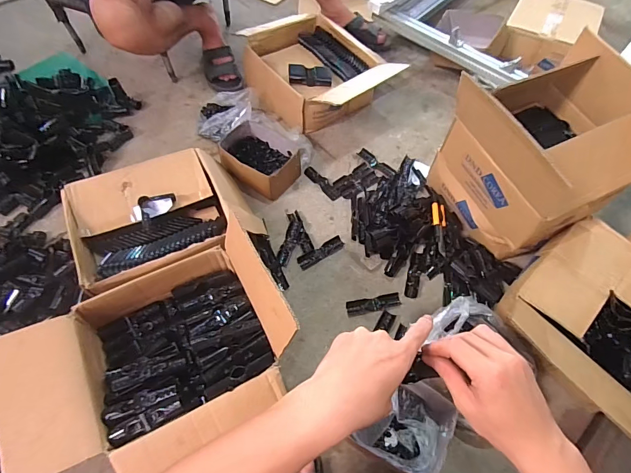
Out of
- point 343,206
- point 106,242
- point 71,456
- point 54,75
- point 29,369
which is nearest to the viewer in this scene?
point 71,456

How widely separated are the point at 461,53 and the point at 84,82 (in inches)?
45.66

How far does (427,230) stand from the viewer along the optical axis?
96.4 cm

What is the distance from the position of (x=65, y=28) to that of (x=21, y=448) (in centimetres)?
134.8

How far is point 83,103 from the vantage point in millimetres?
1158

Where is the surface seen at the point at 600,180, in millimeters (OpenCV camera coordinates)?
(561, -110, 745)

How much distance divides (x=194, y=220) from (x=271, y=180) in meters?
0.217

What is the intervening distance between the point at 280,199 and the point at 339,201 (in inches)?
6.37

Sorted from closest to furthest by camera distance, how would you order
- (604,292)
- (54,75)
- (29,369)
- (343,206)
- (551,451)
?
(551,451)
(29,369)
(604,292)
(343,206)
(54,75)

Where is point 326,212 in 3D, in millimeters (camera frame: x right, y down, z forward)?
(30, -64, 1026)

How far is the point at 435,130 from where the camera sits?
1.187 m

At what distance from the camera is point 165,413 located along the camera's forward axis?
0.634 metres

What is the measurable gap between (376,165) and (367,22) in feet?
2.055

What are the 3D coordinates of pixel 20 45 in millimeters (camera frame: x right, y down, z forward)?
(-997, -643, 1322)

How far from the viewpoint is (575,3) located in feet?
4.376

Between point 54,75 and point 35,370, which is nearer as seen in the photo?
point 35,370

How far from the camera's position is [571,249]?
834 mm

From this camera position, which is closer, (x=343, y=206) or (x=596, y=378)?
(x=596, y=378)

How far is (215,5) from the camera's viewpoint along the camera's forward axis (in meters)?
1.519

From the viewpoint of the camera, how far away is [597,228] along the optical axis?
33.68 inches

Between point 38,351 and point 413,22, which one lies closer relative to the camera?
point 38,351

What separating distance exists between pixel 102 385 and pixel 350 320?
0.512 meters

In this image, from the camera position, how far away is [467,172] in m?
0.886
